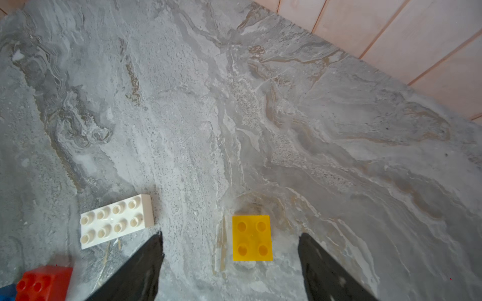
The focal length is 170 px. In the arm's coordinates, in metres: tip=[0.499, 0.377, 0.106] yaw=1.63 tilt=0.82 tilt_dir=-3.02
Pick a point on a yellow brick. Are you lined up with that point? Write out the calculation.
Yellow brick: pixel (252, 237)
Where the gripper would land if lowered vertically: (235, 235)
Gap right in the picture ≈ 0.013 m
Gap up in the picture ≈ -0.002 m
Picture right, in the arm's axes = (cos(yaw), sin(yaw)) = (cos(1.63), sin(1.63)) = (-0.059, 0.998)
Picture up, in the arm's axes = (-sin(yaw), cos(yaw)) = (-0.998, -0.059)
Move = gap right × picture right + gap up × picture up = 0.013 × (-0.059, 0.998) + (-0.002) × (-0.998, -0.059) = (0.001, 0.013) m
Target = tip + move = (0.499, 0.377) + (0.001, 0.013) = (0.500, 0.390) m
Length of the move = √(0.001² + 0.013²) = 0.013 m
Lined up (within 0.02 m)? 0.013 < 0.02, so yes
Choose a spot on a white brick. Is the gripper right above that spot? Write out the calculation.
White brick: pixel (115, 222)
Where the gripper would land if lowered vertically: (235, 235)
Gap right in the picture ≈ -0.122 m
Gap up in the picture ≈ 0.006 m
Picture right, in the arm's axes = (cos(yaw), sin(yaw)) = (cos(1.63), sin(1.63)) = (-0.059, 0.998)
Picture up, in the arm's axes = (-sin(yaw), cos(yaw)) = (-0.998, -0.059)
Move = gap right × picture right + gap up × picture up = -0.122 × (-0.059, 0.998) + 0.006 × (-0.998, -0.059) = (0.001, -0.122) m
Target = tip + move = (0.499, 0.377) + (0.001, -0.122) = (0.500, 0.255) m
Length of the move = √(0.001² + (-0.122)²) = 0.122 m
Lined up (within 0.02 m)? 0.122 ≥ 0.02, so no
